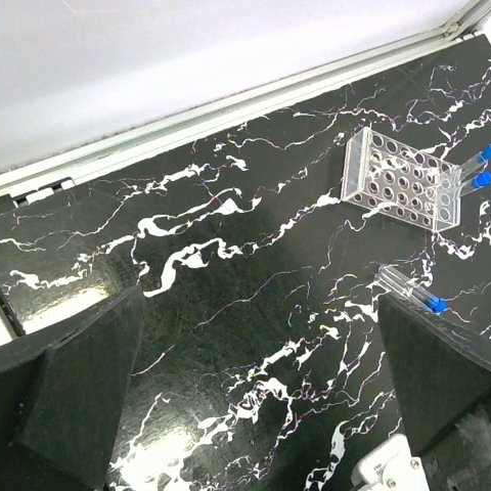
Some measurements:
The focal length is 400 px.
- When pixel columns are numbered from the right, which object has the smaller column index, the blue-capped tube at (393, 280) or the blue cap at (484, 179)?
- The blue cap.
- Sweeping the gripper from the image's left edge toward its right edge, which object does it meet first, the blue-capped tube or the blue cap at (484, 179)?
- The blue-capped tube.
